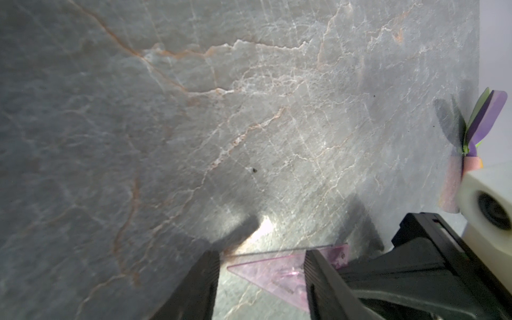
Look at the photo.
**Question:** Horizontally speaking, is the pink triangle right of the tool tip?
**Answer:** yep

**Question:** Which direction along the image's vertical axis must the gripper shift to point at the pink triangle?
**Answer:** down

